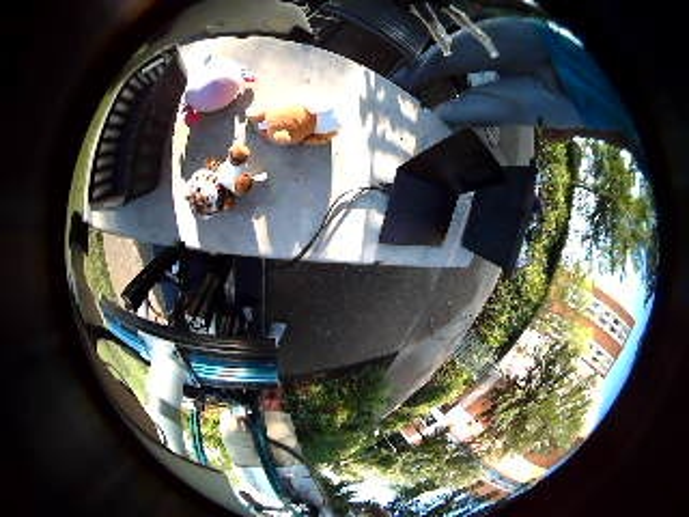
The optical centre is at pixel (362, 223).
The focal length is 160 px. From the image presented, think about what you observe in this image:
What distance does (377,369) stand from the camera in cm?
176.9

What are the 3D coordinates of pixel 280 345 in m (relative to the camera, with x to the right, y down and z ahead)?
(-0.646, 0.886, 1.100)

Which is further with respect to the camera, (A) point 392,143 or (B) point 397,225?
(B) point 397,225

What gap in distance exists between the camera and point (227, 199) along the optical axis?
0.270 meters

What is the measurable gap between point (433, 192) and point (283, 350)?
1552mm

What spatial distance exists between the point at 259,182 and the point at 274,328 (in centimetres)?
105.2

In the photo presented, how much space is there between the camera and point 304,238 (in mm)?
424

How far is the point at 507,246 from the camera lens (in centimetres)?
52.0

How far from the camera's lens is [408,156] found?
0.474 meters

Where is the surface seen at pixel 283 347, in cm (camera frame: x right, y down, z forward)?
(-63.8, 91.8, 111.5)

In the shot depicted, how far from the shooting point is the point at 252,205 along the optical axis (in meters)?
0.339

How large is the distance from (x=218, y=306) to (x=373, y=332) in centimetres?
143.0

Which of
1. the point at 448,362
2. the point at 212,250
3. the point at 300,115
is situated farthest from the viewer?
the point at 448,362

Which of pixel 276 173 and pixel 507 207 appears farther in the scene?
pixel 507 207

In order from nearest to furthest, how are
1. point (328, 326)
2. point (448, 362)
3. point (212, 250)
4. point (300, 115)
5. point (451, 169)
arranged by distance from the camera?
1. point (300, 115)
2. point (212, 250)
3. point (451, 169)
4. point (328, 326)
5. point (448, 362)

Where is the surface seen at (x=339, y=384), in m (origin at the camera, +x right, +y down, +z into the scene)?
(-0.247, 1.783, 1.531)

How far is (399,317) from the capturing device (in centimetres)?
160.9

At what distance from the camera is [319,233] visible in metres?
0.423

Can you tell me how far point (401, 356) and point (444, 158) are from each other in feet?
8.477

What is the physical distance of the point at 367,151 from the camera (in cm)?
41.3

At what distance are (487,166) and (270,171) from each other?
0.577 m

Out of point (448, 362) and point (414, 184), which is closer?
point (414, 184)

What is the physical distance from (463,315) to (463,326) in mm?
584
